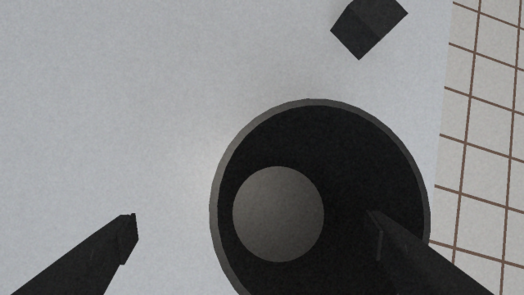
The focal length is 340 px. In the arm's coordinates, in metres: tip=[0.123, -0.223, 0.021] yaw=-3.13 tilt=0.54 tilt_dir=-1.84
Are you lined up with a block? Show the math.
Block: pixel (367, 24)
Spot straight below the gripper: (236, 223)
Error right in the picture ~ 0.079 m
Error up in the picture ~ 0.121 m
Picture right, in the arm's axes = (cos(yaw), sin(yaw)) = (cos(-3.13), sin(-3.13)) = (-1.000, -0.012)
Picture up, in the arm's axes = (-sin(yaw), cos(yaw)) = (0.012, -1.000)
Move = error right * picture right + error up * picture up = 0.079 * (-1.000, -0.012) + 0.121 * (0.012, -1.000) = (-0.078, -0.122) m
New position = tip + move = (0.123, -0.223) + (-0.078, -0.122) = (0.045, -0.345) m
Length of the move = sqrt((-0.078)**2 + (-0.122)**2) = 0.145 m
Lined up (within 0.02 m)? 0.145 >= 0.02, so no
